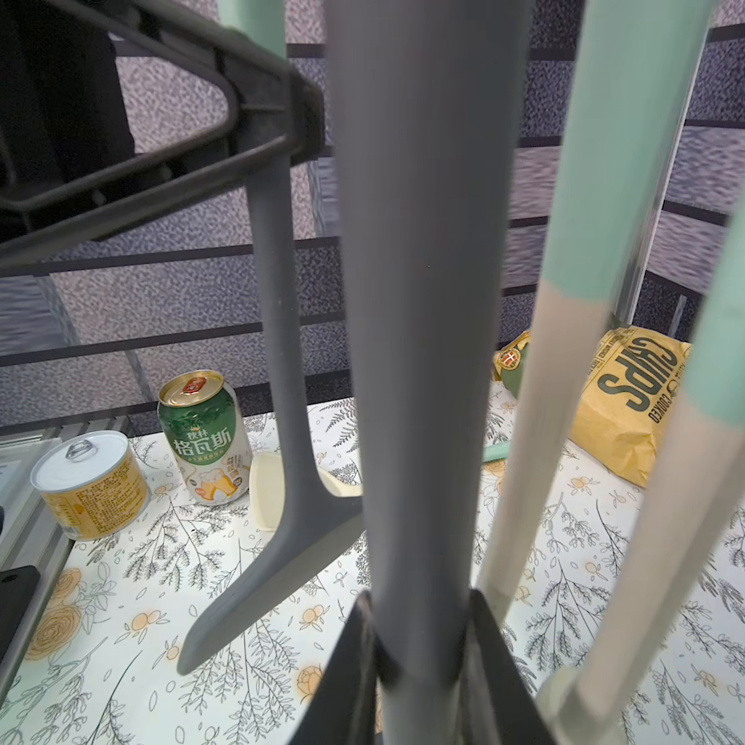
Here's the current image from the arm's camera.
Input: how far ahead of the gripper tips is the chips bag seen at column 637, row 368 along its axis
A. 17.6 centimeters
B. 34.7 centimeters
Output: B.
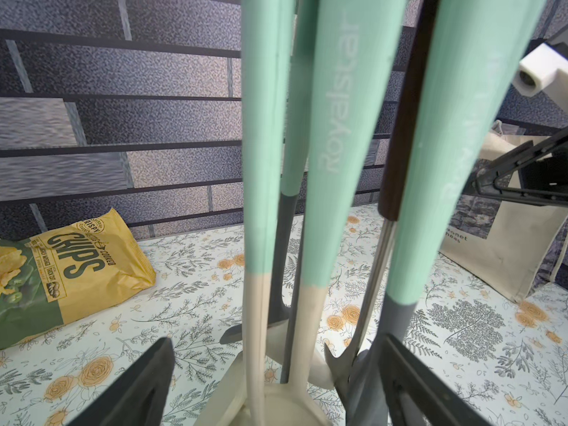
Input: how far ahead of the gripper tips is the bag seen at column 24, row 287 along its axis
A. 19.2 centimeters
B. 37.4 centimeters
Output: A.
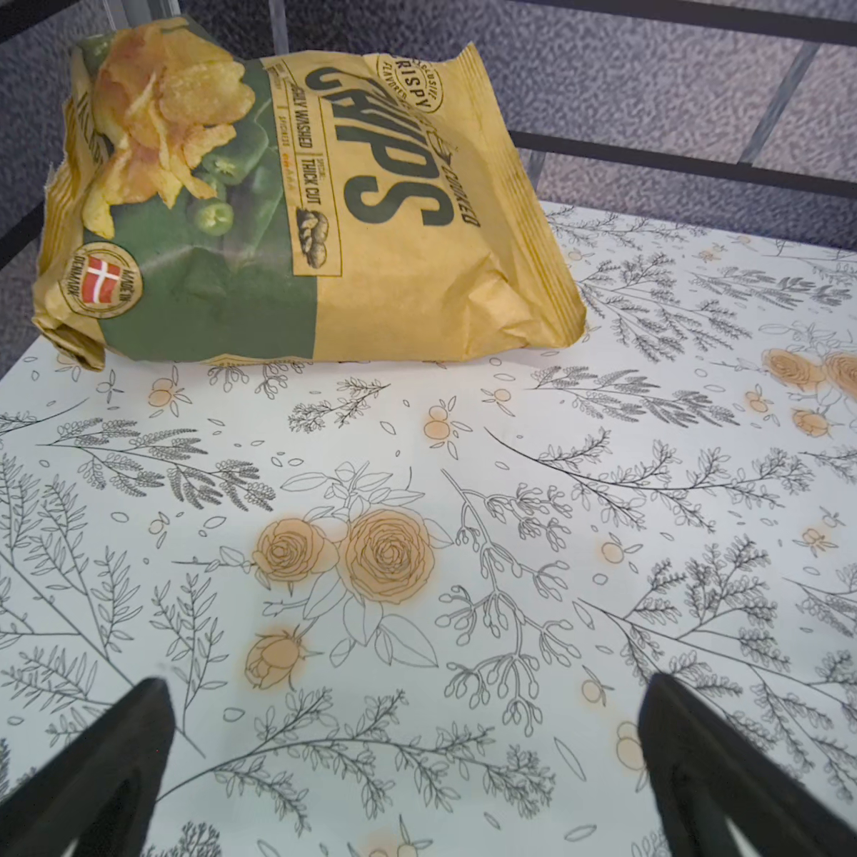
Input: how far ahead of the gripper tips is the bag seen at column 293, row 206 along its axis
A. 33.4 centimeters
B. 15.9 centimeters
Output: B.
